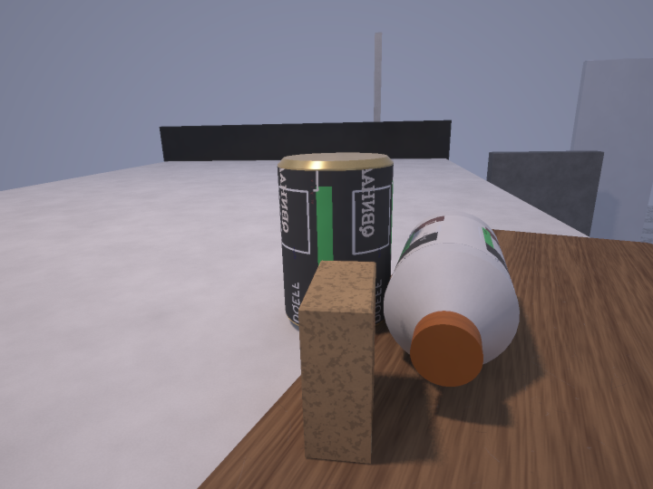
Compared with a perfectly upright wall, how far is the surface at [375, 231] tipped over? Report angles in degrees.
0°.
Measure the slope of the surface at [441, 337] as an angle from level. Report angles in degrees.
90°.
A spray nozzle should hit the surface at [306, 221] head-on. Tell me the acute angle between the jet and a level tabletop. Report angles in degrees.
0°.
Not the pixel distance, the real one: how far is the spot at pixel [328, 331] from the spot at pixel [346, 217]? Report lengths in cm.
9.8 cm.
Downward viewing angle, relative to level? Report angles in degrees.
17°.
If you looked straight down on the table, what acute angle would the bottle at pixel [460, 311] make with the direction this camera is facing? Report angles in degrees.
18°.
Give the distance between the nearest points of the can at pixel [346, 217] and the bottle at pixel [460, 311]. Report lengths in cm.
0.4 cm.
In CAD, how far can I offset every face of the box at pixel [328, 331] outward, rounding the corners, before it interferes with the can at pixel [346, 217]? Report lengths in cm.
4.1 cm.
